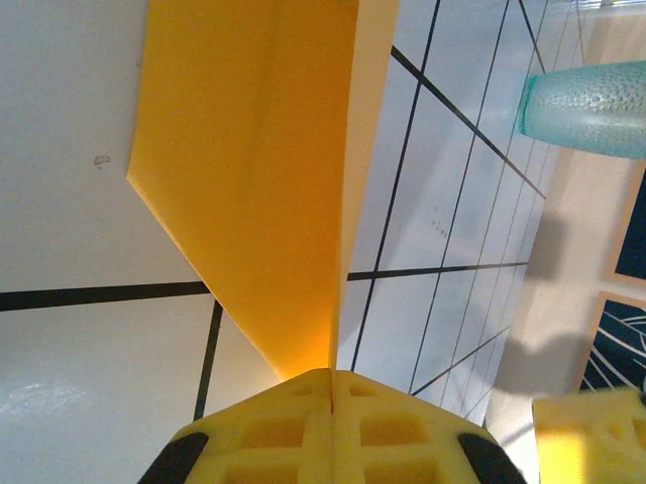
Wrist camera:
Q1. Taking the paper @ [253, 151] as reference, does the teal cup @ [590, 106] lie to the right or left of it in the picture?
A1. right

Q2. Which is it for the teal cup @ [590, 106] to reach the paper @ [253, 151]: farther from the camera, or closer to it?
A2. closer

